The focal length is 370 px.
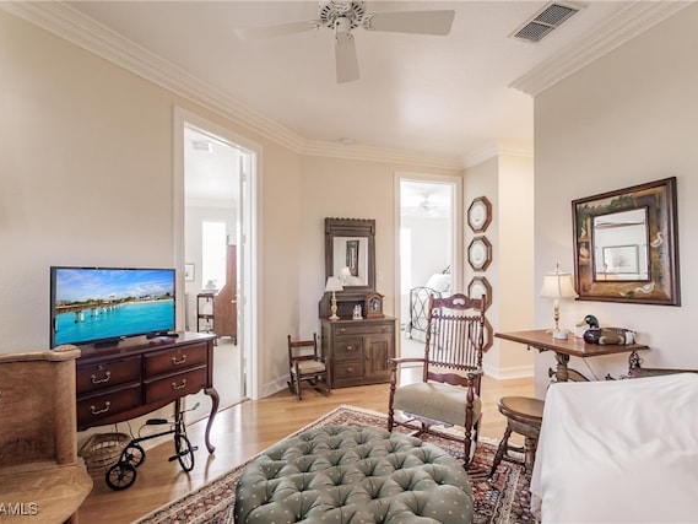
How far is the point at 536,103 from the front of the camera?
3098 mm

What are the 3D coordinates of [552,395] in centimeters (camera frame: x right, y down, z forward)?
(96, 63, 174)

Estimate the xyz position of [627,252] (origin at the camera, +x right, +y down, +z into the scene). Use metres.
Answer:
(1.76, -0.06, 2.33)

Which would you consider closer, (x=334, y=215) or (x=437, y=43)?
(x=437, y=43)

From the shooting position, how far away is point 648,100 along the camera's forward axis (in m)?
2.22

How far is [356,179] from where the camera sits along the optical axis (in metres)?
4.81

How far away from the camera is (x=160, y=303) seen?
2.60 meters

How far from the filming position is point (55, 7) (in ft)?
7.13

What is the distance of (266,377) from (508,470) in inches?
99.1

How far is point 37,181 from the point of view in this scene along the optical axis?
2.18m

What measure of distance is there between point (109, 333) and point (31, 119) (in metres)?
1.35

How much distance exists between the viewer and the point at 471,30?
2.42m

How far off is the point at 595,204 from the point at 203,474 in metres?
3.23

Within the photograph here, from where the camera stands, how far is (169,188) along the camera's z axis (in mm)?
2974

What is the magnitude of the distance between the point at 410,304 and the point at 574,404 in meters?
6.56

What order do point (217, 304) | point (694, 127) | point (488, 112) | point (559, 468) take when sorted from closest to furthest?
point (559, 468) → point (694, 127) → point (488, 112) → point (217, 304)

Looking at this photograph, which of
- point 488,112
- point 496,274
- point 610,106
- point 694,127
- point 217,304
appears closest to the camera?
point 694,127

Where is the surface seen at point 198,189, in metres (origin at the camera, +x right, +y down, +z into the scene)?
(-2.85, -1.37, 6.89)

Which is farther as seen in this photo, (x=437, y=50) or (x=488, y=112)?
(x=488, y=112)

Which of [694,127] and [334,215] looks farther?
[334,215]

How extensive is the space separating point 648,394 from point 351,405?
258 cm

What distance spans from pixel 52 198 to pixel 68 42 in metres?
1.01

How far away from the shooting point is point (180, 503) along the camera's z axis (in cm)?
209
